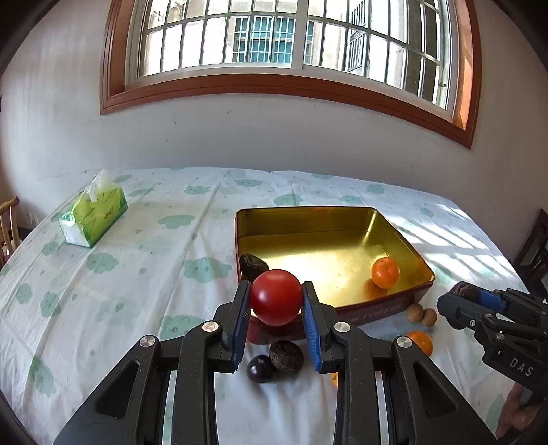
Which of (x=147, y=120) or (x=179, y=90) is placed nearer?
(x=179, y=90)

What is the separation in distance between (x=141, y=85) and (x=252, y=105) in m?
0.514

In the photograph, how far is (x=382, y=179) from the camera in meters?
0.685

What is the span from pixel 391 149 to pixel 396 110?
0.475ft

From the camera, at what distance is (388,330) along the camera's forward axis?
0.199 meters

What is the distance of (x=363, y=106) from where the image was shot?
0.540 meters

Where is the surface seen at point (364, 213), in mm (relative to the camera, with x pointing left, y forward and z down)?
(-152, 338, -33)

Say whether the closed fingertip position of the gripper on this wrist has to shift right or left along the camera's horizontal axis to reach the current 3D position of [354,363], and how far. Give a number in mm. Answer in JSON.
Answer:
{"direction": "right", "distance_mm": 25}

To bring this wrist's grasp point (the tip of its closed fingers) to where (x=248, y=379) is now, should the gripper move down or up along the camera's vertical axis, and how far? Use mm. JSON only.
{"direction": "down", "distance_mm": 98}

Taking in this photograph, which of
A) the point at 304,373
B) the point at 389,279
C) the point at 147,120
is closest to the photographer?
the point at 304,373

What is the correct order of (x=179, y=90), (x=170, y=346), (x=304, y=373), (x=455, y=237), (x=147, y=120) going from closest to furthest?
(x=170, y=346), (x=304, y=373), (x=455, y=237), (x=179, y=90), (x=147, y=120)

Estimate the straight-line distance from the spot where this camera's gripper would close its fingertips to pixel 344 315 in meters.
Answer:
0.092

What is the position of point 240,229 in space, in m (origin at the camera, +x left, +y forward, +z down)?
(0.052, 0.305, -0.004)

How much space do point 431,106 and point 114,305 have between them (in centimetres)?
109.5

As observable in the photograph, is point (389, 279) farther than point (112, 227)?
No

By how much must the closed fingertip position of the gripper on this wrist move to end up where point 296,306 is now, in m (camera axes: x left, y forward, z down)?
(-0.011, -0.026, 0.004)

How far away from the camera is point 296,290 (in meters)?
0.106

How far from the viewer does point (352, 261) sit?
0.296 m

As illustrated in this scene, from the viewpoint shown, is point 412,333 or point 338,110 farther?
point 338,110

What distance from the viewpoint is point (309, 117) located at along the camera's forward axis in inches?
22.92

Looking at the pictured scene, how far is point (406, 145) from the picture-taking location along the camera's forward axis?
0.603 m

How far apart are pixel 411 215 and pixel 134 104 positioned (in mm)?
942

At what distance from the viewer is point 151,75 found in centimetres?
56.1

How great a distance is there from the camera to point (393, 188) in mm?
546

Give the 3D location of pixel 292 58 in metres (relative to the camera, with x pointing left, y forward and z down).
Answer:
(-0.057, 0.539, -0.599)

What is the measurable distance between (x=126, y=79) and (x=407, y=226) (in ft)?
3.647

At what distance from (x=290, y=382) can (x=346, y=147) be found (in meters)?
0.670
